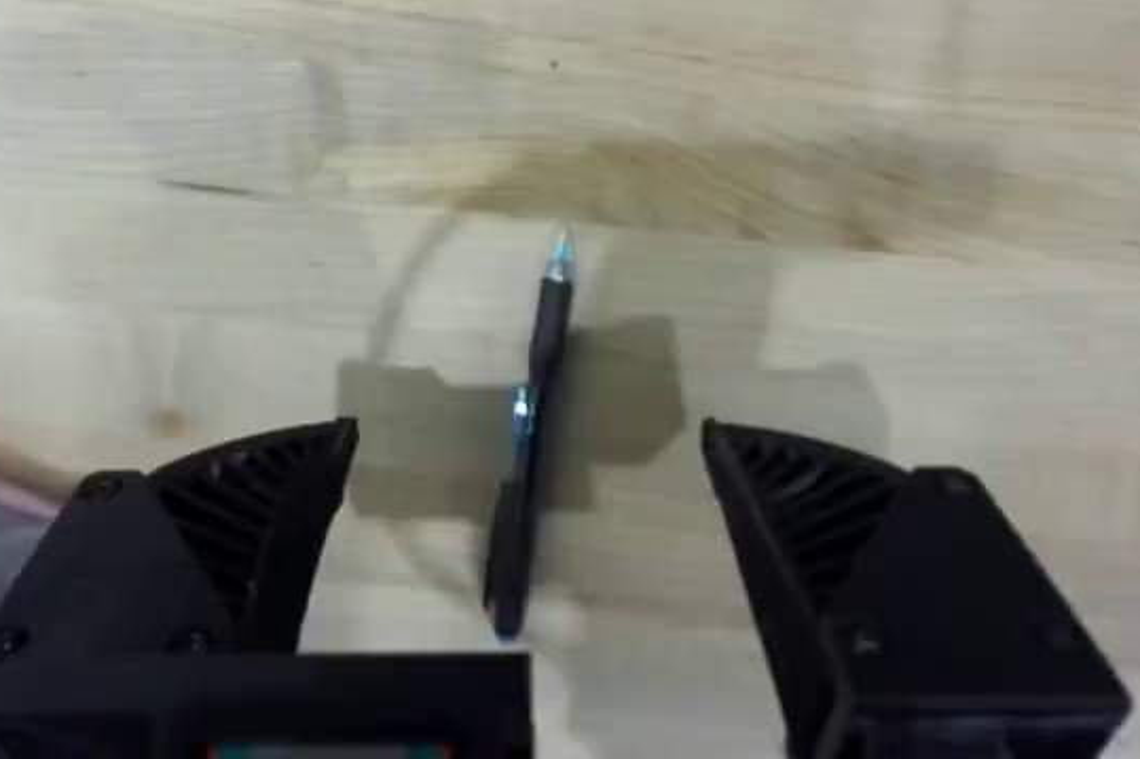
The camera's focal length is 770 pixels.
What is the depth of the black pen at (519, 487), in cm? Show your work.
Real size ≈ 14.0 cm
Edge pixels: (498, 634), (557, 241)
Apparent size = √((557 - 498)² + (634 - 241)²) = 397 px
Depth = focal length × real size / apparent size = 770 × 14.0 / 397 = 27.2 cm
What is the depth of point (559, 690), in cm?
28.5
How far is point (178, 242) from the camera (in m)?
0.27
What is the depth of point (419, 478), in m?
0.28
